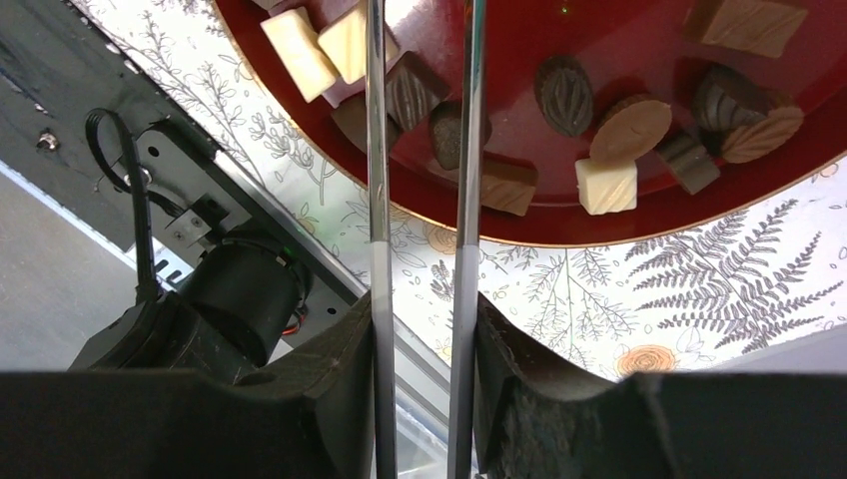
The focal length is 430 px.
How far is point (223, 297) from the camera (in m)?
0.219
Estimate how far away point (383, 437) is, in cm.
11.3
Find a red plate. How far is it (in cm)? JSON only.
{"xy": [618, 34], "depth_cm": 18.3}
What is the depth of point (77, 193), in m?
0.261
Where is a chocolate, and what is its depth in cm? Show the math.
Position in the image: (562, 85)
Endpoints: (563, 56), (563, 134)
Apparent span = 134 − 56 = 78 px
Real span ≈ 3.3 cm
Distance from the camera = focal length × real span / apparent span = 430 × 3.3 / 78 = 18.2 cm
